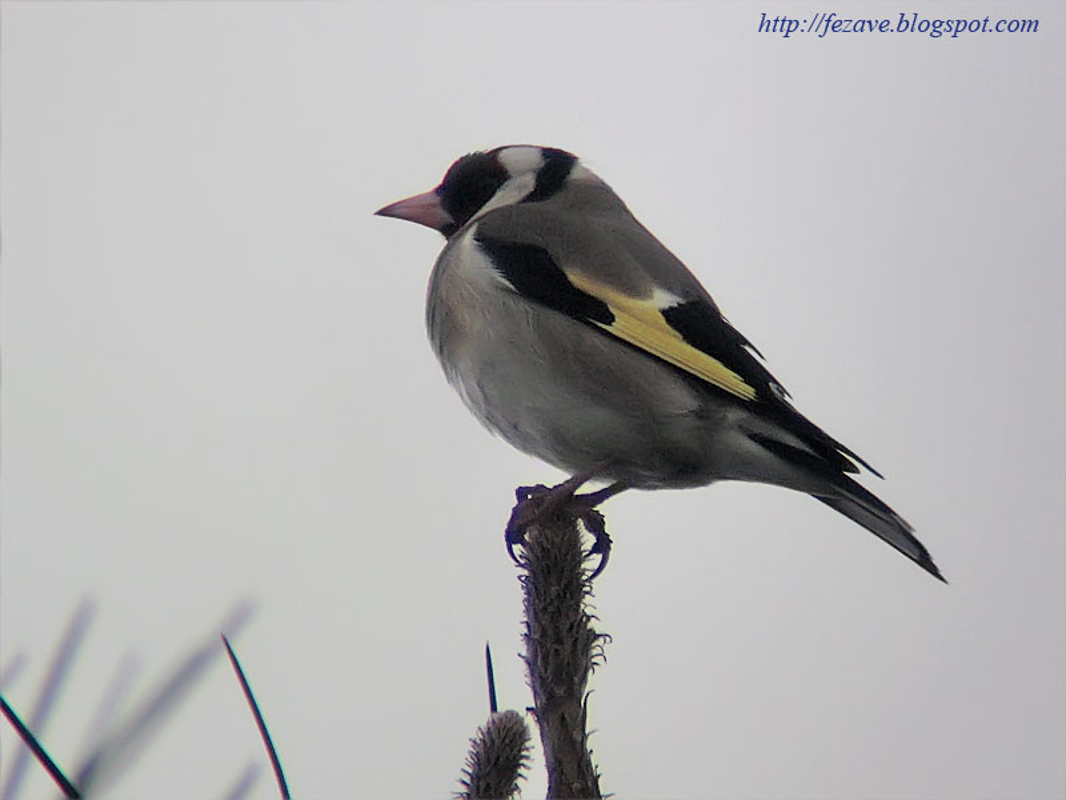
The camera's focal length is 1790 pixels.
[INFO] the perching bird at (609,346) depth (from camera): 13 inches
[INFO] the spot at pixel (582,392) camera range: 13 inches
[INFO] sensor-to-spot at pixel (668,412) distance: 13 inches
[INFO] the spot at pixel (516,348) z distance from camera: 13 inches
